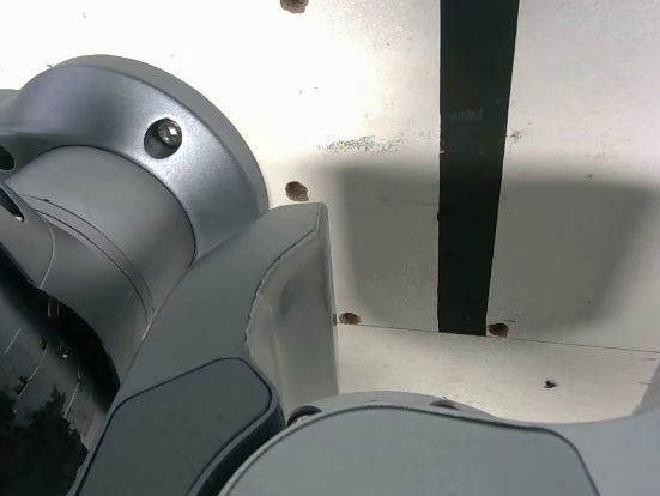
- Report the depth value at the spot at (653, 246).
A) 0.083 m B) 0.023 m C) 0.158 m D) 0.044 m
- C
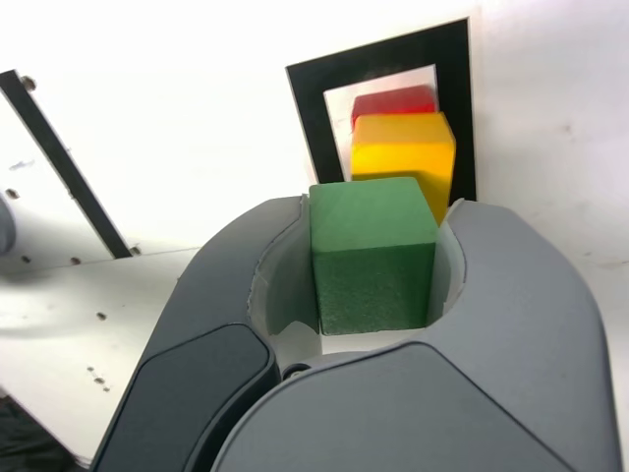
- Report the depth value at the spot at (118, 62).
A) 0.229 m B) 0.486 m
- A
